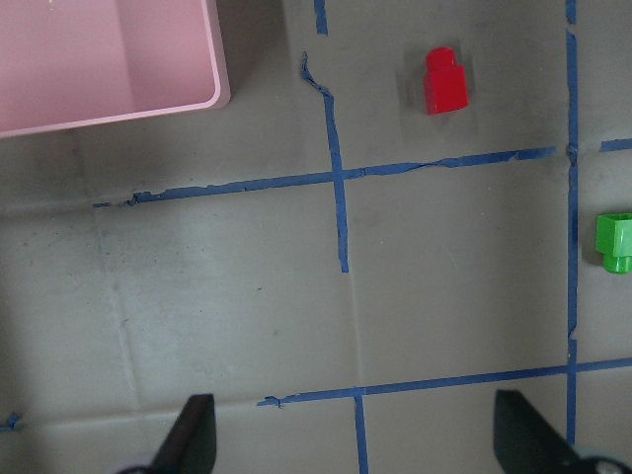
Q: Gripper needs to face the red block at 444,82. What's the shift across and up/down (meters)? Round it.
A: 0.10 right, then 0.17 up
Q: How big is the gap between the gripper tips and the green block at 614,243 (meters)? Round it.
A: 0.40
Q: Please estimate how far the red block at 444,82 lies ahead of the gripper tips along its pointing axis. Measure in meters. Round it.
A: 0.28
